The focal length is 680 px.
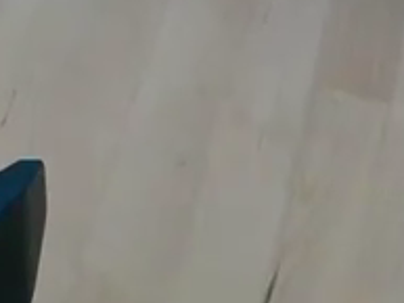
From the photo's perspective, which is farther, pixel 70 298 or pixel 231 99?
pixel 231 99

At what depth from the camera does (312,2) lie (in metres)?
0.411

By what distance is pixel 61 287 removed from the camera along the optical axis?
35.4 cm

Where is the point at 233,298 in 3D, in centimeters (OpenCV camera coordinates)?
(1.5, 7.4, 36.1)

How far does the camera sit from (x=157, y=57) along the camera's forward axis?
39.2 cm

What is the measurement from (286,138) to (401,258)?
8.7 cm

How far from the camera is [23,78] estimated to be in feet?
1.253

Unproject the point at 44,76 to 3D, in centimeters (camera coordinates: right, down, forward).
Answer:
(-9.1, -4.3, 38.4)

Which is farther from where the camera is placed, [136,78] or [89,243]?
[136,78]

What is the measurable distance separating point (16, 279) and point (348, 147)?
0.314 meters

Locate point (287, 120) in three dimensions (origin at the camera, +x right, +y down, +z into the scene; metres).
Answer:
(0.048, -0.018, 0.389)

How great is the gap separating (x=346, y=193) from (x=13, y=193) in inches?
12.15

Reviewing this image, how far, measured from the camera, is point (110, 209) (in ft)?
1.204

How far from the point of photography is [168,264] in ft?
1.188

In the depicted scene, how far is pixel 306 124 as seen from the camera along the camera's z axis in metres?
0.390

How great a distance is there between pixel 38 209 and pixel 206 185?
0.899 ft

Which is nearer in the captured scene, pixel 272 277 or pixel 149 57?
pixel 272 277

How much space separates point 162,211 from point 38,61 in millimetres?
113

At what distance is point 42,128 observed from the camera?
1.230ft

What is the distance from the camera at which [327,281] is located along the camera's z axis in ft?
1.206
